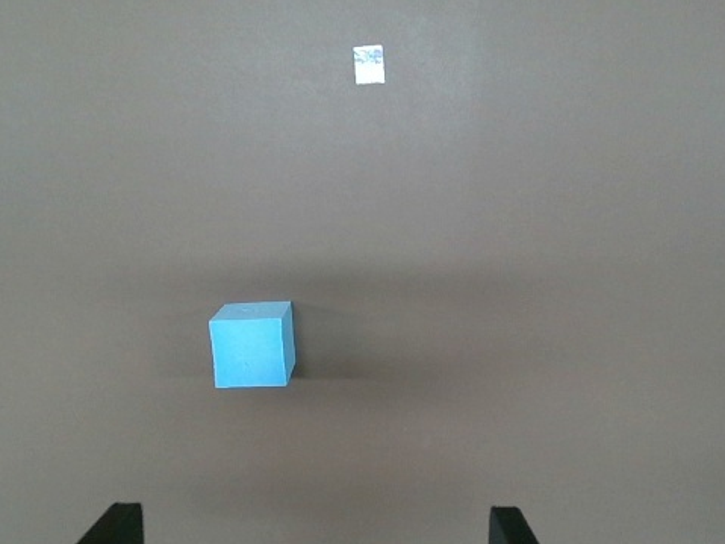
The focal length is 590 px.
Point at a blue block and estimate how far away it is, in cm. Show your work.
Position in the image: (252, 334)
Endpoints: (250, 304), (254, 386)
Size in the image = √((254 − 250)² + (386 − 304)²) = 82 px
Physical size ≈ 7.1 cm
Distance from the camera = focal length × physical size / size in the image = 590 × 7.1 / 82 = 51.1 cm
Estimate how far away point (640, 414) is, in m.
0.56
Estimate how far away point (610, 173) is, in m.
0.51
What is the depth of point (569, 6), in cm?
47.9
